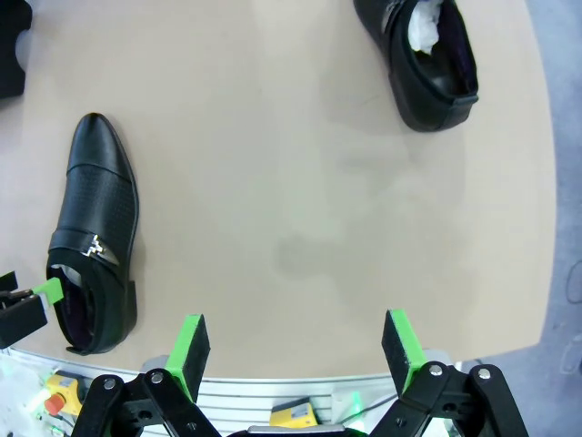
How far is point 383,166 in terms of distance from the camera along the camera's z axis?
34.3 centimetres

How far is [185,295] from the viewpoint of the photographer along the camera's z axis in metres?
0.367

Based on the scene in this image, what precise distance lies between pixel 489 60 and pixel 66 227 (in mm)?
524

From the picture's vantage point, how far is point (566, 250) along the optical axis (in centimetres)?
119.1

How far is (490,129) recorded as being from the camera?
332 mm

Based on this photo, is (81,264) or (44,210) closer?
(81,264)

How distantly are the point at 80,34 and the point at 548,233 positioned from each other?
690 millimetres

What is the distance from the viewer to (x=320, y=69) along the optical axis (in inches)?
13.12

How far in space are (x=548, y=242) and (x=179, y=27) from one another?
1.783 feet

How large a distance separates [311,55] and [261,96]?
7.3cm

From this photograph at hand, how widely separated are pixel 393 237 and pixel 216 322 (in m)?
0.224

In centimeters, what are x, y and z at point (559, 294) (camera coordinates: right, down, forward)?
(132.5, 34.6, 121.1)

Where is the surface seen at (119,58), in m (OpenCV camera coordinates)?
(-0.215, -0.207, 0.338)

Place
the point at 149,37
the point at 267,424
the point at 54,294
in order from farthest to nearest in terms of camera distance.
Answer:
the point at 267,424, the point at 149,37, the point at 54,294

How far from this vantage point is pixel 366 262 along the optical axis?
0.355 meters

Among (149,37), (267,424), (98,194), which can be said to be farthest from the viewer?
(267,424)

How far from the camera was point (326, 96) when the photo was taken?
1.105 ft

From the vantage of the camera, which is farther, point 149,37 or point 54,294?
point 149,37

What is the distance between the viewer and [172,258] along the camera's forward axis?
362 millimetres

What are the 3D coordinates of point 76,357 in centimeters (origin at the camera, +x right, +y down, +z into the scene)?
(-31.5, 19.6, 38.5)

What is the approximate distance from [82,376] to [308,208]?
1.952 feet

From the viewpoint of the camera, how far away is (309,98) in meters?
0.338

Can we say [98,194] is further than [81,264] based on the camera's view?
Yes
